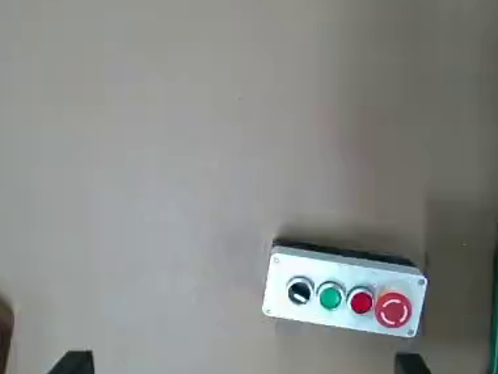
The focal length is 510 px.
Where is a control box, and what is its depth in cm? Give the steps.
Position in the image: (370, 293)
Edges: (268, 277), (423, 300)
Size in the image = sqrt((423 - 268)^2 + (300 - 277)^2) = 157 px
Actual size ≈ 16.9 cm
Depth = focal length * actual size / size in the image = 510 * 16.9 / 157 = 54.9 cm
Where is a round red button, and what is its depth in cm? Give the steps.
Position in the image: (393, 310)
Edges: (375, 309), (412, 309)
Size in the image = 412 - 375 = 37 px
Actual size ≈ 3.8 cm
Depth = focal length * actual size / size in the image = 510 * 3.8 / 37 = 52.4 cm
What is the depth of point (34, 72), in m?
0.580
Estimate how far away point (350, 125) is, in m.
0.585
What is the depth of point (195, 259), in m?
0.612
